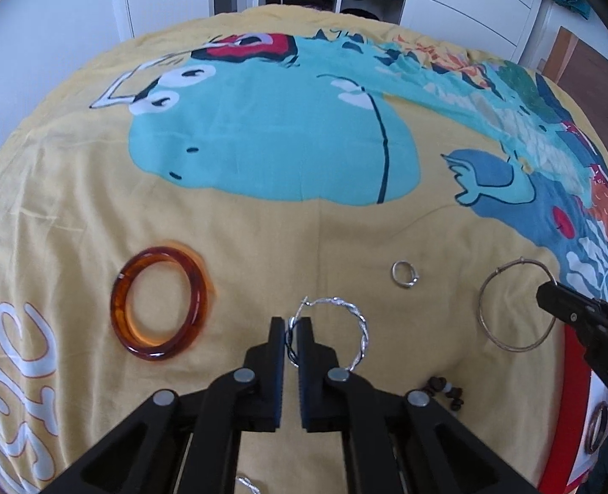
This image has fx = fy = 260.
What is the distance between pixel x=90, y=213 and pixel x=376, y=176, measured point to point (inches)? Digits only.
9.9
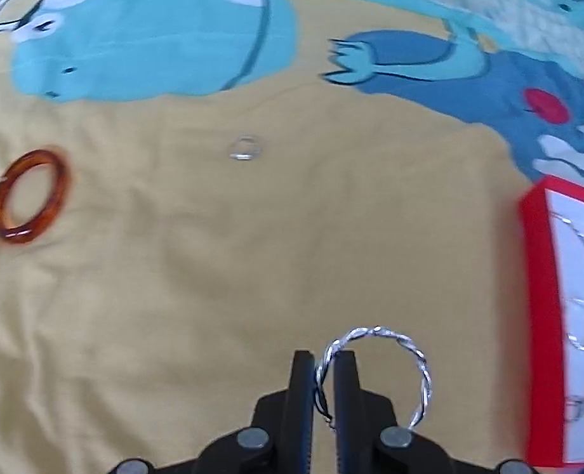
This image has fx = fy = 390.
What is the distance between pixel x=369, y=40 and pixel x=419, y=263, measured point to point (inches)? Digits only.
9.3
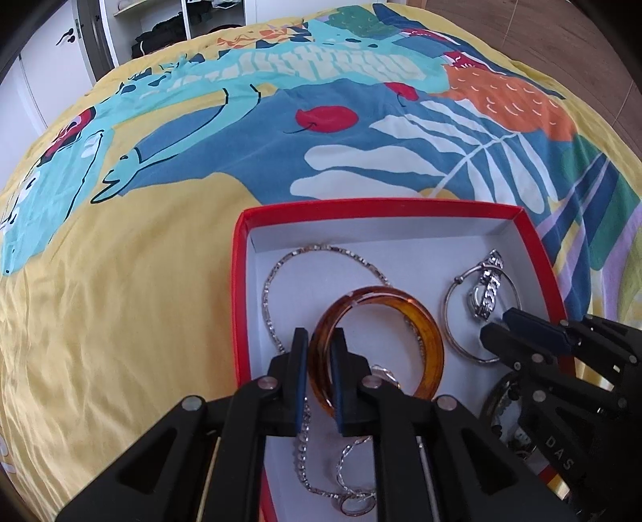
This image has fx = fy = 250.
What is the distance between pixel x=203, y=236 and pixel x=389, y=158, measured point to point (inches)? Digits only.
6.2
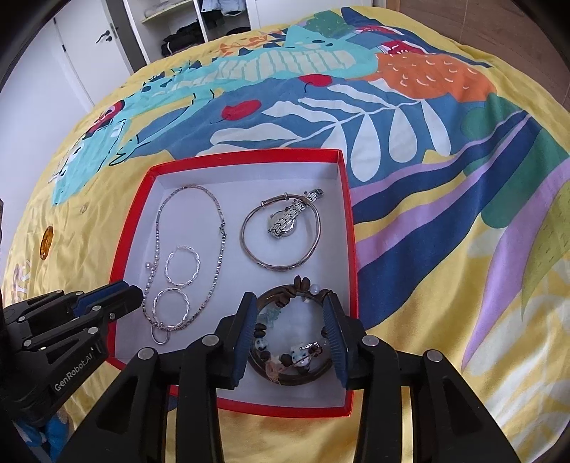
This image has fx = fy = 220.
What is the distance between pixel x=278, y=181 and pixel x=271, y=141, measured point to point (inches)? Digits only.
2.4
